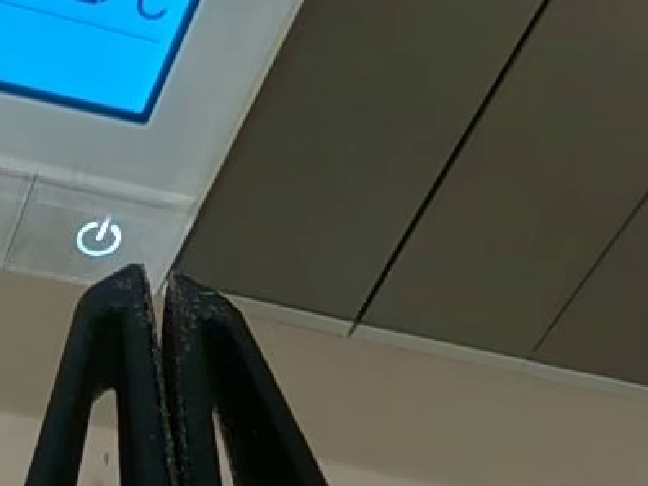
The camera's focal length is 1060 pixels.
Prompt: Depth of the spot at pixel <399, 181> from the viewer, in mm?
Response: 142 mm

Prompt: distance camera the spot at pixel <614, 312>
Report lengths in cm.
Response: 16.6 cm

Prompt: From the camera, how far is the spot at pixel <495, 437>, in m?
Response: 0.204 m

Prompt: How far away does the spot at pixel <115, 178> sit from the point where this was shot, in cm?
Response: 12.7 cm

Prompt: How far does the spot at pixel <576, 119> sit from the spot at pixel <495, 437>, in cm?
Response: 7.9 cm

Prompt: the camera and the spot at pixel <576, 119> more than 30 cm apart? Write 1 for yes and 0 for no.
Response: 0

